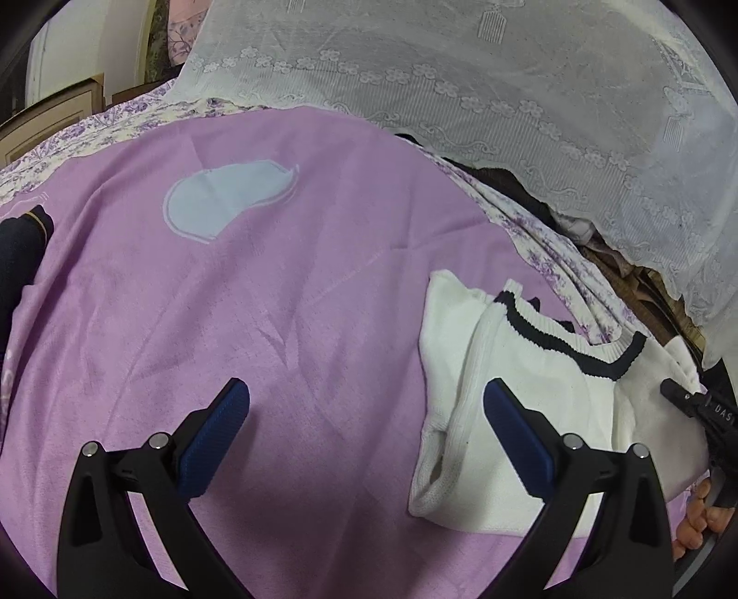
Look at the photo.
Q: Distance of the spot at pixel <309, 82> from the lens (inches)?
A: Around 20.3 in.
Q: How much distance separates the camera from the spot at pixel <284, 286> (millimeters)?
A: Around 204 mm.
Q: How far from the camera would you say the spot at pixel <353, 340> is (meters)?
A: Around 0.193 m.
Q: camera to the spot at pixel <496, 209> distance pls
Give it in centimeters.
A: Around 45.3 cm.
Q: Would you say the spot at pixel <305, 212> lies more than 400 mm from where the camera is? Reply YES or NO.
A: NO.
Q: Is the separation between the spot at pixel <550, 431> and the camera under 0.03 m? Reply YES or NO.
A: NO.
